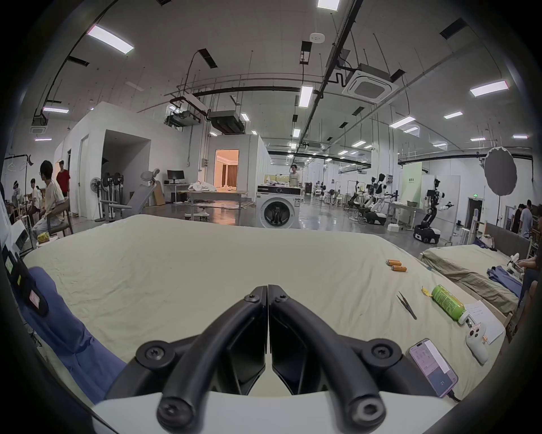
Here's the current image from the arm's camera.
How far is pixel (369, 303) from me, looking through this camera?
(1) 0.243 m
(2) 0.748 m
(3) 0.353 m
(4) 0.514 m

(3)

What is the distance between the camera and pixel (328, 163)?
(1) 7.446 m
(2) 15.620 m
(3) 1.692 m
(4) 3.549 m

(1)

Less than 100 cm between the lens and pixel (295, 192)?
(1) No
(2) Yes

(1)

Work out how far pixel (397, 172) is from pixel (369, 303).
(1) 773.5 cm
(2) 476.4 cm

(1)

